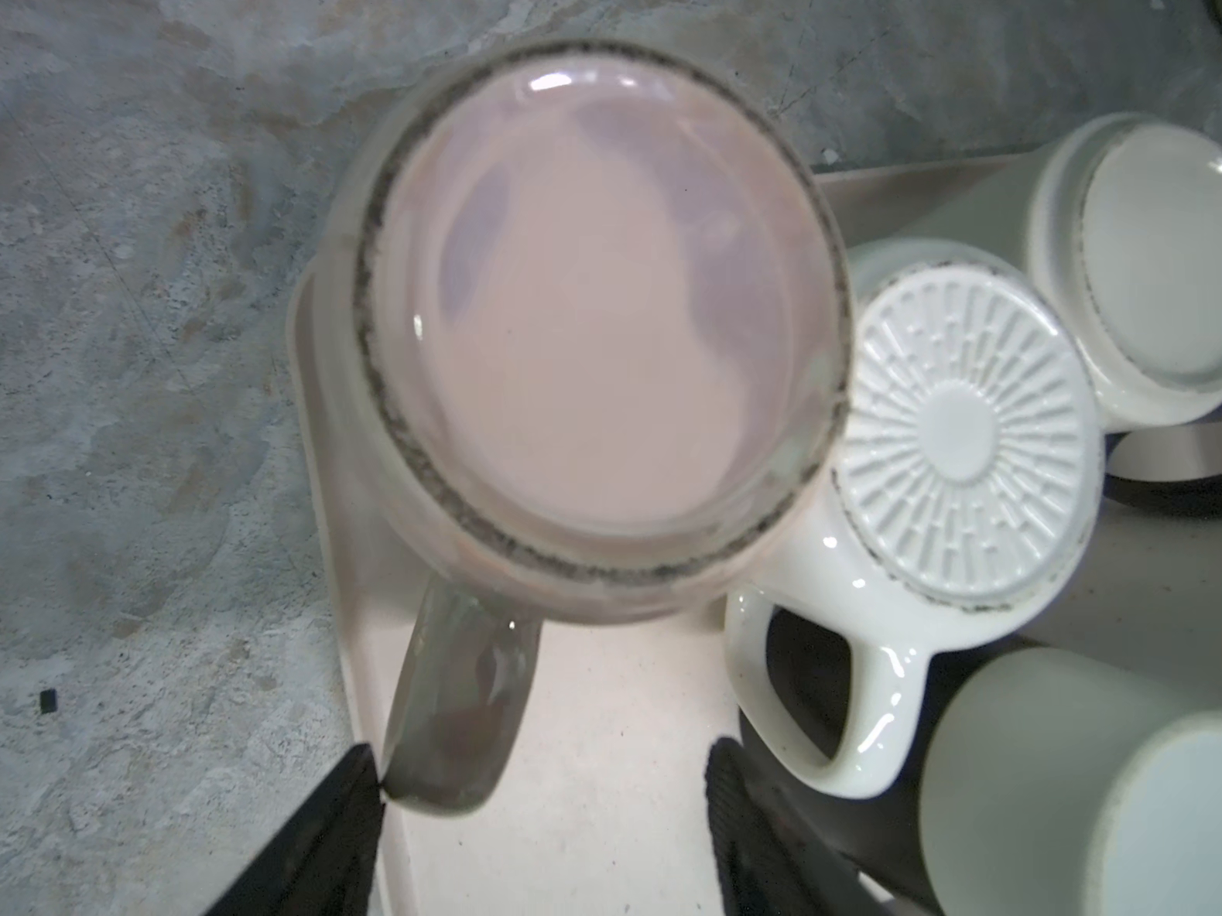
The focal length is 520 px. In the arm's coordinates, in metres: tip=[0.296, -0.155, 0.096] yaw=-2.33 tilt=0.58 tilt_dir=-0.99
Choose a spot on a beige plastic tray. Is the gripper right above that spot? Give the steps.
Beige plastic tray: pixel (586, 836)
Spot straight below the gripper: (499, 648)
Error right in the image ≈ 0.030 m
Error up in the image ≈ -0.061 m
Image right, in the arm's axes = (cos(yaw), sin(yaw)) = (cos(-2.33), sin(-2.33)) = (-0.688, -0.725)
Image up, in the arm's axes = (-sin(yaw), cos(yaw)) = (0.725, -0.688)
Move = error right * image right + error up * image up = 0.030 * (-0.688, -0.725) + (-0.061) * (0.725, -0.688) = (-0.065, 0.020) m
Goal = tip + move = (0.296, -0.155) + (-0.065, 0.020) = (0.231, -0.135) m
Length of the move = sqrt((-0.065)^2 + 0.020^2) = 0.068 m
Lined up (within 0.02 m)? 0.068 >= 0.02, so no
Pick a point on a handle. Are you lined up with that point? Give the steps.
Handle: pixel (462, 695)
Spot straight below the gripper: (499, 648)
Error right in the image ≈ -0.014 m
Error up in the image ≈ 0.016 m (as if seen from straight overhead; perspective puts the point's pixel below the landing spot)
Image right, in the arm's axes = (cos(yaw), sin(yaw)) = (cos(-2.33), sin(-2.33)) = (-0.688, -0.725)
Image up, in the arm's axes = (-sin(yaw), cos(yaw)) = (0.725, -0.688)
Move = error right * image right + error up * image up = -0.014 * (-0.688, -0.725) + 0.016 * (0.725, -0.688) = (0.021, -0.001) m
Goal = tip + move = (0.296, -0.155) + (0.021, -0.001) = (0.317, -0.156) m
Length of the move = sqrt(0.021^2 + (-0.001)^2) = 0.021 m
Lined up (within 0.02 m)? 0.021 >= 0.02, so no
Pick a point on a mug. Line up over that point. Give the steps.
Mug: pixel (936, 540)
Spot straight below the gripper: (499, 648)
Error right in the image ≈ 0.087 m
Error up in the image ≈ 0.037 m
Image right, in the arm's axes = (cos(yaw), sin(yaw)) = (cos(-2.33), sin(-2.33)) = (-0.688, -0.725)
Image up, in the arm's axes = (-sin(yaw), cos(yaw)) = (0.725, -0.688)
Move = error right * image right + error up * image up = 0.087 * (-0.688, -0.725) + 0.037 * (0.725, -0.688) = (-0.033, -0.089) m
Goal = tip + move = (0.296, -0.155) + (-0.033, -0.089) = (0.263, -0.244) m
Length of the move = sqrt((-0.033)^2 + (-0.089)^2) = 0.095 m
Lined up to begin with (within 0.02 m)? 0.095 >= 0.02, so no
